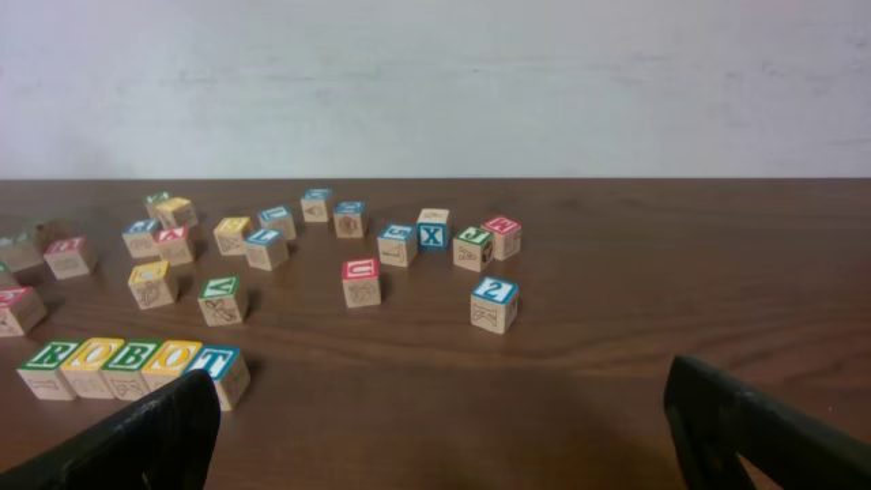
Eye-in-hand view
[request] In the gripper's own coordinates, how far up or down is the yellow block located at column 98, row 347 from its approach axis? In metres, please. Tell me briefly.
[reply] It's 0.127 m down.
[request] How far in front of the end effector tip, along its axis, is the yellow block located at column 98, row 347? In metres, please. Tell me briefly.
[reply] It's 0.180 m.
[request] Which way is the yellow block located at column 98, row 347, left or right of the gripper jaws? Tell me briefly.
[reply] Left, I think.
